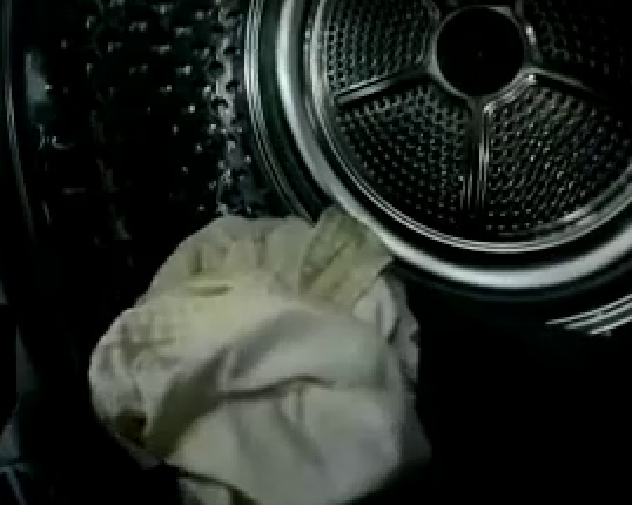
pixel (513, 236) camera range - 0.391 m
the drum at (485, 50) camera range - 0.332 m
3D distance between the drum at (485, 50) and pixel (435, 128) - 0.099 m
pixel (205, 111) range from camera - 0.405 m
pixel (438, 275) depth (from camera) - 0.423 m
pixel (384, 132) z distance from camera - 0.425 m
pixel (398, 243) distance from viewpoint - 0.451 m
